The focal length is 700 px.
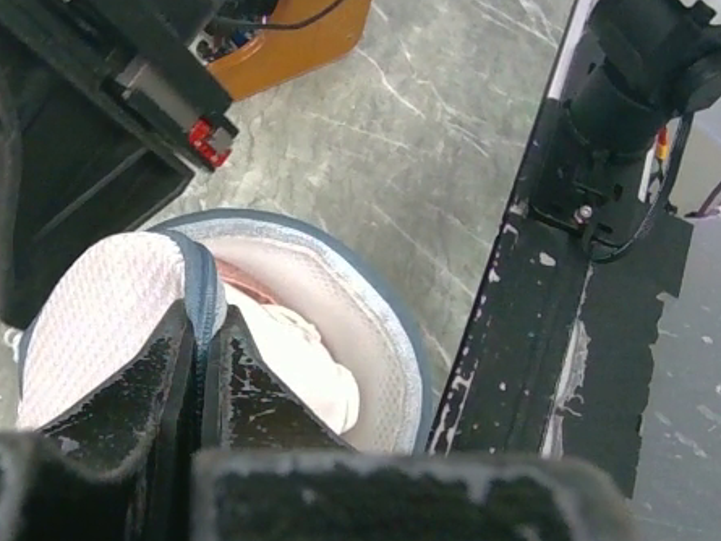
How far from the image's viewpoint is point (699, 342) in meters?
0.494

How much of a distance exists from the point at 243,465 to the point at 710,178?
1.929ft

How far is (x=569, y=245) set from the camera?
1.678 ft

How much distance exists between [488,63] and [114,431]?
0.551 m

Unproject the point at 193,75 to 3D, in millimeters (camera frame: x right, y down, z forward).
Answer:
(-47, -55, 189)

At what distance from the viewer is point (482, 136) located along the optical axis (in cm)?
54.4

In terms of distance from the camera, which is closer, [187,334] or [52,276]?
[187,334]

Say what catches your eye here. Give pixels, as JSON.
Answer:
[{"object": "bra", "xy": [290, 362]}]

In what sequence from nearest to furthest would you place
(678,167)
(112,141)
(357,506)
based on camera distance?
(357,506)
(112,141)
(678,167)

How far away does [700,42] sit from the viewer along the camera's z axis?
0.430m

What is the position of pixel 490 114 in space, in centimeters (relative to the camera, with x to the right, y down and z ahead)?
(9.7, -12.1, 55.7)

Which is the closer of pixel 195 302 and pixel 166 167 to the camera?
pixel 195 302

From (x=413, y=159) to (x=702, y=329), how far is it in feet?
0.715

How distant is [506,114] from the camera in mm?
560

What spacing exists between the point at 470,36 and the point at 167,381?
0.551 metres

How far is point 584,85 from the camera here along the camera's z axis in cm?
52.9

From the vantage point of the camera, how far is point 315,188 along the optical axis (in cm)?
49.2

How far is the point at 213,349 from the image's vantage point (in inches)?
4.41
